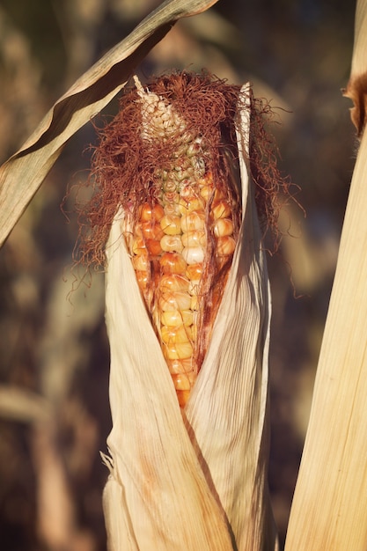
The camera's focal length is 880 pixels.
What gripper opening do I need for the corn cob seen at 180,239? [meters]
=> 0.040 m
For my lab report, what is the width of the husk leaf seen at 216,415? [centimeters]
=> 5.8 cm
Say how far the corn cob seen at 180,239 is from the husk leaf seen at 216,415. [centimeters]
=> 6.7 cm
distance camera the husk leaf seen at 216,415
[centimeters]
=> 32.7 cm
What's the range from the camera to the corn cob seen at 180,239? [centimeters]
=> 32.9 cm
